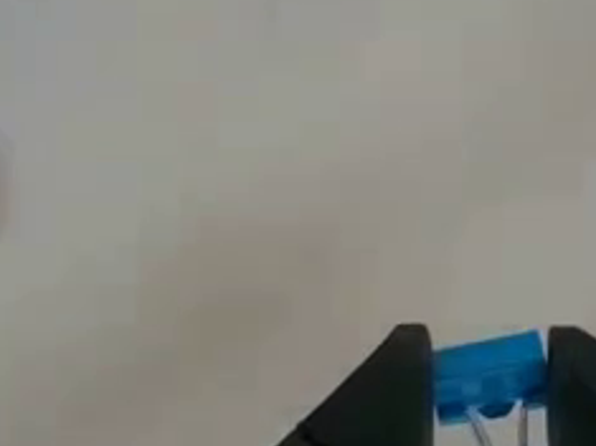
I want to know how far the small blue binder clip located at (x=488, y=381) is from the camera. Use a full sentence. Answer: From where the picture was taken, the small blue binder clip located at (x=488, y=381) is about 0.102 m away.
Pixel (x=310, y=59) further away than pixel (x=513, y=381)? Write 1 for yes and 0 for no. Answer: 1
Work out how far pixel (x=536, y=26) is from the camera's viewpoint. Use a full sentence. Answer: The distance between the lens and pixel (x=536, y=26) is 0.216 m.
